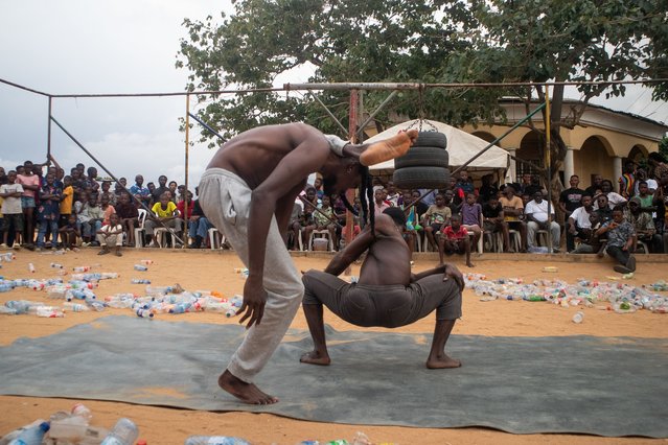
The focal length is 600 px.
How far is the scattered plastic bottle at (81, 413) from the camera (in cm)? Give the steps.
Edge pixels: (71, 409), (92, 416)
Actual span ≈ 11.3 cm
Apparent span = √((92 − 71)² + (416 − 409)²) = 22 px
Distance = focal length × actual span / apparent span = 600 × 11.3 / 22 = 308.2 cm
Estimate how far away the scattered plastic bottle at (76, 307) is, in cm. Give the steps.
Edge pixels: (62, 306), (90, 308)
Actual span ≈ 31.4 cm
Apparent span = √((90 − 62)² + (308 − 306)²) = 28 px
Distance = focal length × actual span / apparent span = 600 × 31.4 / 28 = 672.9 cm
